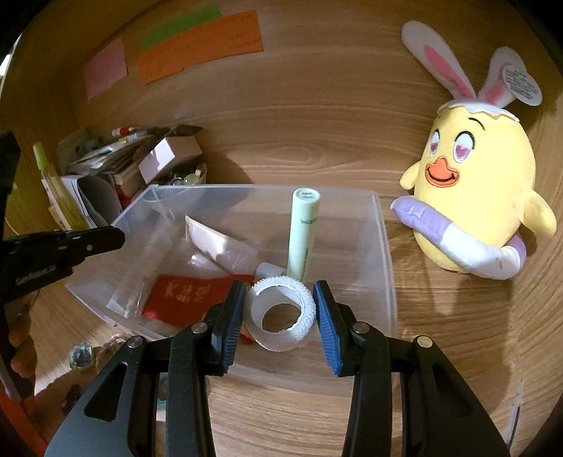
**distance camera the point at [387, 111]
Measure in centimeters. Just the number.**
21.2

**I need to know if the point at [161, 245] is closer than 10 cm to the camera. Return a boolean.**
False

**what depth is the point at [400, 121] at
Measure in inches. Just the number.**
8.4

